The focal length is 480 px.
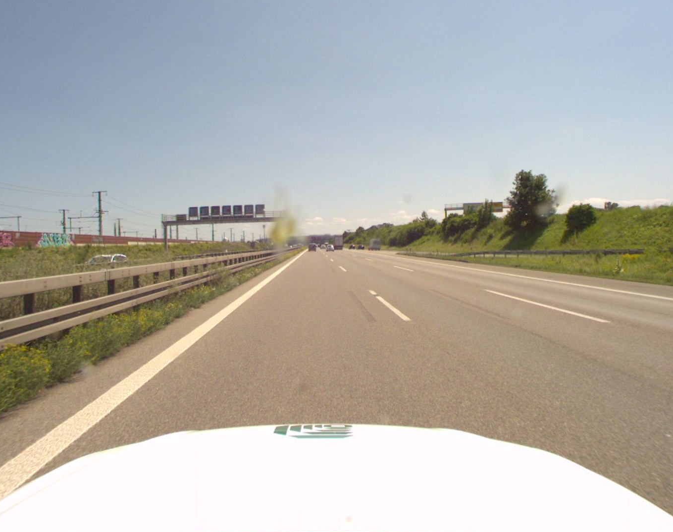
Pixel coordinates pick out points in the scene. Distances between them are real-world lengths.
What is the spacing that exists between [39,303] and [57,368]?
5.91ft

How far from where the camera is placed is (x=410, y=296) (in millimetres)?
14080

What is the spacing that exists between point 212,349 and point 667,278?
58.5 feet

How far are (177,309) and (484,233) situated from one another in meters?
73.8

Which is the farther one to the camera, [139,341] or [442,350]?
[139,341]

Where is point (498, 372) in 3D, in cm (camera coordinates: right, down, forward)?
(186, 121, 577)

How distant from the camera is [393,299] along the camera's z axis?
13157 millimetres

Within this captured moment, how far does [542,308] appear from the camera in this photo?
11342mm

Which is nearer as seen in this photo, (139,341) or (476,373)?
(476,373)

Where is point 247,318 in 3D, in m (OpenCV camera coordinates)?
(-1.87, 1.07, 9.96)

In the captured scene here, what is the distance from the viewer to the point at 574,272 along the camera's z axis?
23.9 meters

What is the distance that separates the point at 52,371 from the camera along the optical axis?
5242 mm

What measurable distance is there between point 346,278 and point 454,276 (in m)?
5.08

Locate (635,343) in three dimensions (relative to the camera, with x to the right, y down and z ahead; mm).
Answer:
(4379, 1109, 7455)

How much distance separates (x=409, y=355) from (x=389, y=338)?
1.12 meters

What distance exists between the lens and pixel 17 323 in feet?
17.4

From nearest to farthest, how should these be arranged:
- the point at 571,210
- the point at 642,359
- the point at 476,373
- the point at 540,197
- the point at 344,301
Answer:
the point at 476,373
the point at 642,359
the point at 344,301
the point at 571,210
the point at 540,197

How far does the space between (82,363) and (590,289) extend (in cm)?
1542

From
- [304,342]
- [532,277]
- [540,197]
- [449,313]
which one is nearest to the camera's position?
[304,342]

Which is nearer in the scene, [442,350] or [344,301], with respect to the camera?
[442,350]

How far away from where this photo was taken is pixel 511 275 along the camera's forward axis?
22.6 meters

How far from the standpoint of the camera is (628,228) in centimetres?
4765

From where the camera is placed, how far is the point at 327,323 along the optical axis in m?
9.62
